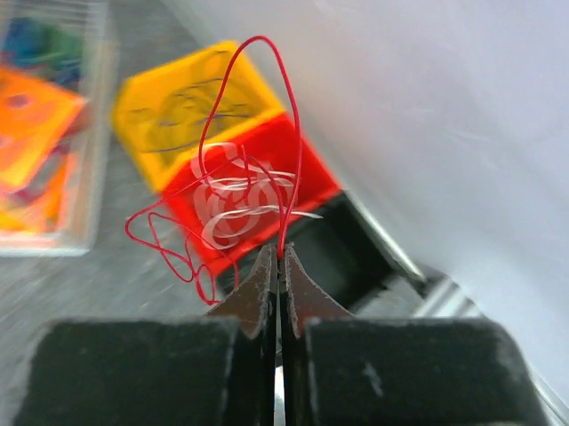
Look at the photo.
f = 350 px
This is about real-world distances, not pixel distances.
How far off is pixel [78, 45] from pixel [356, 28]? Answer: approx. 31.8cm
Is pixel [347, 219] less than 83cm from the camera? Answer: yes
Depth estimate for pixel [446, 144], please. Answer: approx. 36.0cm
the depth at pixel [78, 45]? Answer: approx. 40.1cm
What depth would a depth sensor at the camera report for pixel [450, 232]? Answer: approx. 43.5cm
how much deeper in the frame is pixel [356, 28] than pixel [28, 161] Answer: approx. 7.5cm
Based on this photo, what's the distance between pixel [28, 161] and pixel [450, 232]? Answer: approx. 45.4cm
